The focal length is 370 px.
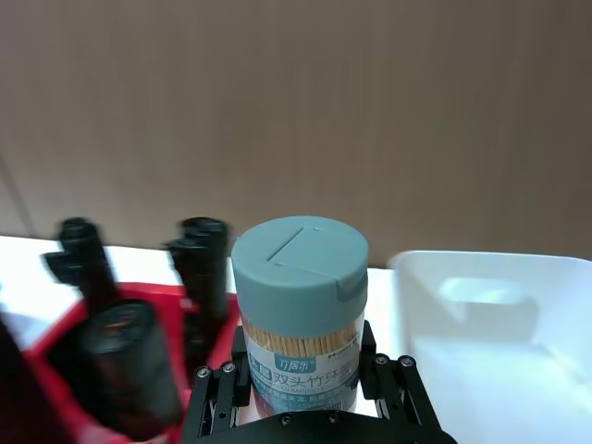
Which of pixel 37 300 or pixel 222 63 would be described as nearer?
pixel 222 63

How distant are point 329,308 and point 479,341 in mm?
352

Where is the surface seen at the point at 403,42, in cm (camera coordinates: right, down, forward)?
(11.4, -18.8, 37.8)

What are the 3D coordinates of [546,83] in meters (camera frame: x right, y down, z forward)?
(0.259, -0.143, 0.371)

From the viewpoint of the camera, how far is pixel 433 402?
0.34m

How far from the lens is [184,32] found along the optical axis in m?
0.41

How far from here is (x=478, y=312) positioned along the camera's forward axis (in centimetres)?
37.4

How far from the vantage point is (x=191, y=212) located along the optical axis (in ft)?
1.77

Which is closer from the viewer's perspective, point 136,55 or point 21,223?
point 136,55

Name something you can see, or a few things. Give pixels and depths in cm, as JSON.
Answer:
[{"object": "held swab jar", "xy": [299, 296], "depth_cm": 10.4}]

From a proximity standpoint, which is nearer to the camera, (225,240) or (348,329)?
(348,329)

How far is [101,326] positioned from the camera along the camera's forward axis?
21.7 cm

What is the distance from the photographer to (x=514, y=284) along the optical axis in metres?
0.35

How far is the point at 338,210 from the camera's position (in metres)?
0.49

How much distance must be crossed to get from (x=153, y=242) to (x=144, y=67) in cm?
26.9

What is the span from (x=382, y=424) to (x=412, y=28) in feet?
1.24

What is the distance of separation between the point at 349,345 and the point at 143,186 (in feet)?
1.59

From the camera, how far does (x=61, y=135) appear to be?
517 mm
